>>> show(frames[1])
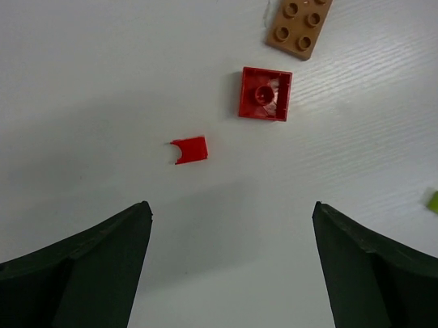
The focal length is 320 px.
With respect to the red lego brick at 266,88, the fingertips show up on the left side of the frame.
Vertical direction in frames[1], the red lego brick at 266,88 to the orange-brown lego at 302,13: up.
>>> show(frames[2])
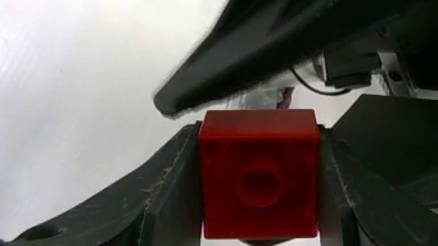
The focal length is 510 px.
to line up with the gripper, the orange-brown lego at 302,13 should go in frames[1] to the left.
